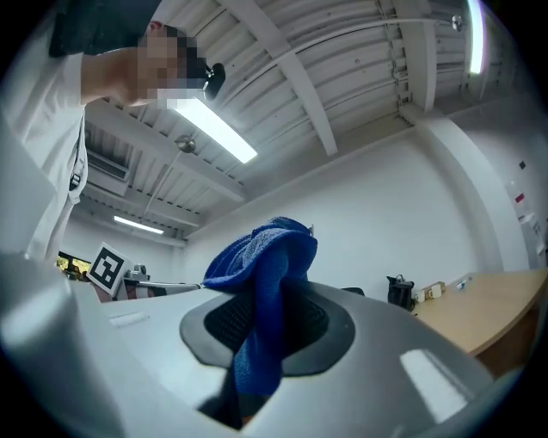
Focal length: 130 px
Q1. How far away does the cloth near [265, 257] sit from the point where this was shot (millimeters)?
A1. 91 mm

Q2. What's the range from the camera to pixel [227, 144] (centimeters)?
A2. 98.8 cm

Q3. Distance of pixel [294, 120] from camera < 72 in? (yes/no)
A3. Yes

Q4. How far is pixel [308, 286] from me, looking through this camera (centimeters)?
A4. 8.1 cm

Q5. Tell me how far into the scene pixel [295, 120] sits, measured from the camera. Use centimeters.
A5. 130.2 cm

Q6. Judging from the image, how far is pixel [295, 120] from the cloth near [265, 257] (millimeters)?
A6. 1723 mm

